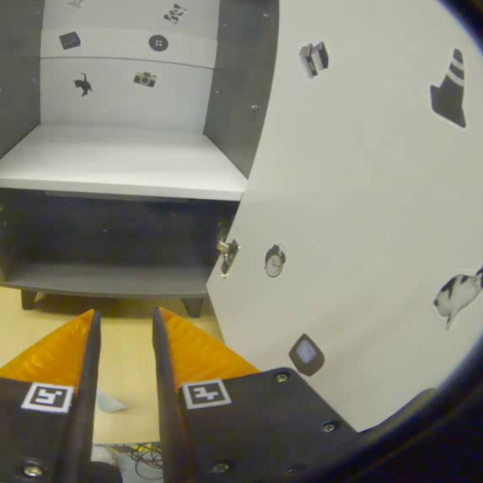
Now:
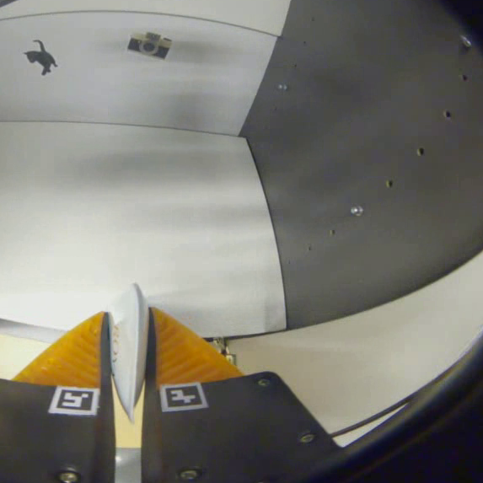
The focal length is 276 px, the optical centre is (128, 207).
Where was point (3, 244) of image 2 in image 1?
[66, 157]
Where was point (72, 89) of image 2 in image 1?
[98, 105]
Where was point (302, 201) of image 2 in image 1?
[236, 128]
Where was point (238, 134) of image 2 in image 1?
[200, 133]
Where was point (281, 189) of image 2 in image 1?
[226, 135]
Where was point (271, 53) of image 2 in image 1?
[212, 79]
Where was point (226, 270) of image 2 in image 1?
[204, 167]
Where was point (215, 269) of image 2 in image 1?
[197, 166]
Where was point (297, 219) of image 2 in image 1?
[237, 137]
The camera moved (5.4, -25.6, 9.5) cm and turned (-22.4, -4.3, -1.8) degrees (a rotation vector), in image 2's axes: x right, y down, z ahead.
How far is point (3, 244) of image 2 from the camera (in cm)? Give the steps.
In image 1: (66, 157)
Lens distortion: too large to triangulate
Estimated depth ≈ 22.3 cm
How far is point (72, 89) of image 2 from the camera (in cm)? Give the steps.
In image 1: (98, 105)
Lens distortion: too large to triangulate
Estimated depth ≈ 30.0 cm
